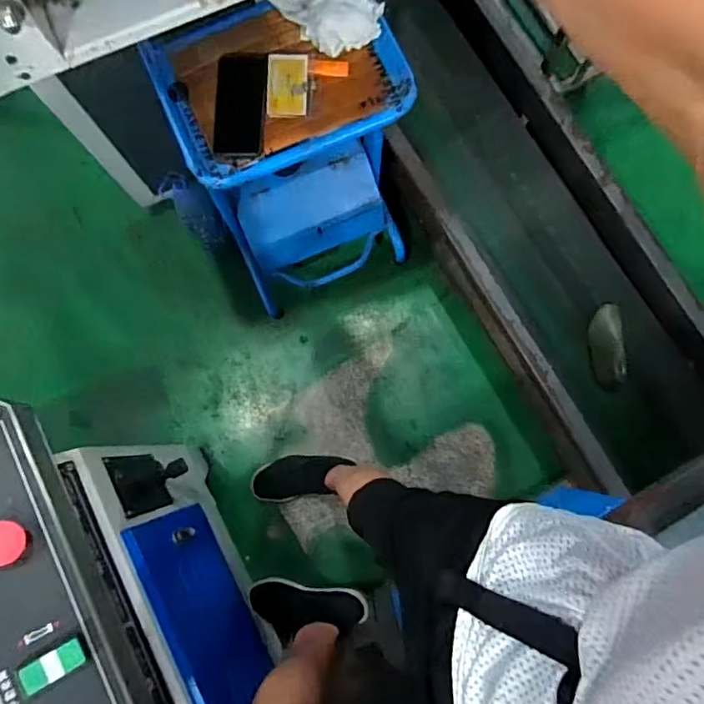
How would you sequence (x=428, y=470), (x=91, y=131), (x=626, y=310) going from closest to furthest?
1. (x=91, y=131)
2. (x=626, y=310)
3. (x=428, y=470)

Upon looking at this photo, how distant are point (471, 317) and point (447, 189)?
334 mm

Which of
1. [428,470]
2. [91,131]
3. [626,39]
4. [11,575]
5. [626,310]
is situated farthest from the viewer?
[428,470]

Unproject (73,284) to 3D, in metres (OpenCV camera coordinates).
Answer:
(-0.735, -0.180, 1.408)

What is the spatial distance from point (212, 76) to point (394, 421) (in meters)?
0.864

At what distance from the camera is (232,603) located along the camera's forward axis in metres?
1.001

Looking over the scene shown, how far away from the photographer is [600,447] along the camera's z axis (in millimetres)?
1081

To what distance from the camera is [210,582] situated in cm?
91.9

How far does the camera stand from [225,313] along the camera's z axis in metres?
1.389

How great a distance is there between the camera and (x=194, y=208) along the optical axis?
1.290 metres

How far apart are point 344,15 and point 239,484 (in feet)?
3.252

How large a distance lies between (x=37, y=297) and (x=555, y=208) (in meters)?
1.343

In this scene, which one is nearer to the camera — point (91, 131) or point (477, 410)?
point (91, 131)

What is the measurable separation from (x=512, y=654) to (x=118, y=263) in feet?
4.303

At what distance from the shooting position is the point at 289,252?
1261 millimetres

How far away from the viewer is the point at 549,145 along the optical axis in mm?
1262

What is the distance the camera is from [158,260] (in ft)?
4.668

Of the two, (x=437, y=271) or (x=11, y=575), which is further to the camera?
(x=437, y=271)

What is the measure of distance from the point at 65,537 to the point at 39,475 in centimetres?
6.9

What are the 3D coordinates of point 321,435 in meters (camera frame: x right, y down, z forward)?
(-0.075, 0.206, 1.310)

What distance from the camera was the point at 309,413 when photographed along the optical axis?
132.0 centimetres

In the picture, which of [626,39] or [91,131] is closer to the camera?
[626,39]

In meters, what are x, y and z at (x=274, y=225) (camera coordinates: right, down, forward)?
(-0.176, -0.288, 1.213)
